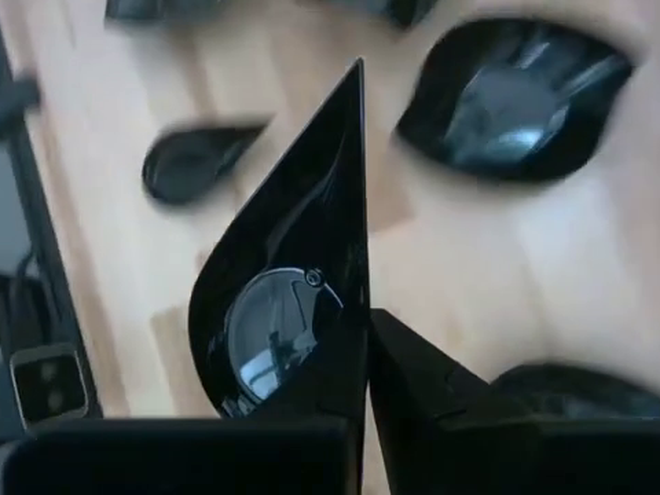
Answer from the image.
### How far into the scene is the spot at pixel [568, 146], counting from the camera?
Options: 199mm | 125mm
199mm

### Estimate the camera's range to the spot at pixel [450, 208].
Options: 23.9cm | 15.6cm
23.9cm

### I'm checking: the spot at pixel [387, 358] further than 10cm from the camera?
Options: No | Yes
No

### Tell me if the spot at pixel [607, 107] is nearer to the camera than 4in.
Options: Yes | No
No

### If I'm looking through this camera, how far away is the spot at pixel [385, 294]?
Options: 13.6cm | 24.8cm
24.8cm

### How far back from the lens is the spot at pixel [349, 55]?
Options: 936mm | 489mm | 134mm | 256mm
256mm

